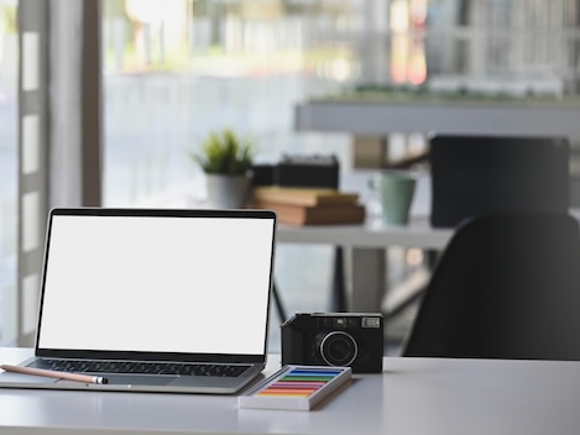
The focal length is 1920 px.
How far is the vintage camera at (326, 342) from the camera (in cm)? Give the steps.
Edge pixels: (280, 341), (384, 342)
True size ~ 13.4 cm
Size in the image = sqrt((384 - 280)**2 + (342 - 341)**2) = 104 px
Depth = focal length * true size / size in the image = 1920 * 13.4 / 104 = 247.4 cm
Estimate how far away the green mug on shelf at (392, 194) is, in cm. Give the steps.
Edge pixels: (392, 170), (392, 225)
True size ~ 11.8 cm
Size in the image = 225 - 170 = 55 px
Depth = focal length * true size / size in the image = 1920 * 11.8 / 55 = 411.9 cm
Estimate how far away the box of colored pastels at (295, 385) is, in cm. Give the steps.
Edge pixels: (238, 406), (351, 369)
True size ~ 14.2 cm
Size in the image = sqrt((351 - 238)**2 + (406 - 369)**2) = 119 px
Depth = focal length * true size / size in the image = 1920 * 14.2 / 119 = 229.1 cm
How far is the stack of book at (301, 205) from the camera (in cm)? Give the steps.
Edge pixels: (252, 204), (364, 210)
True size ~ 24.2 cm
Size in the image = sqrt((364 - 252)**2 + (210 - 204)**2) = 112 px
Depth = focal length * true size / size in the image = 1920 * 24.2 / 112 = 414.9 cm
